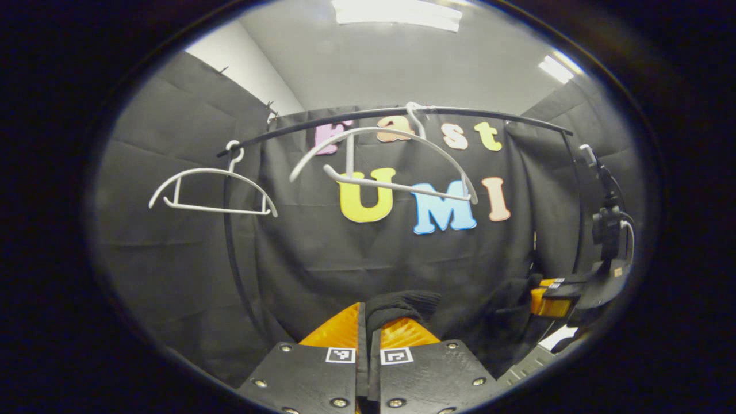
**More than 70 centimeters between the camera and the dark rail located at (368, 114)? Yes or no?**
no

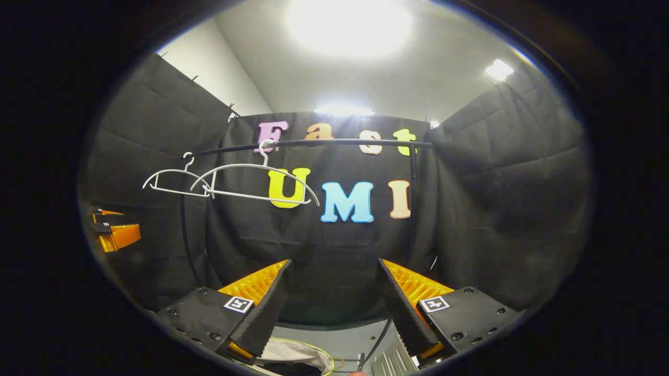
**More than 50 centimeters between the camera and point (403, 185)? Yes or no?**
yes

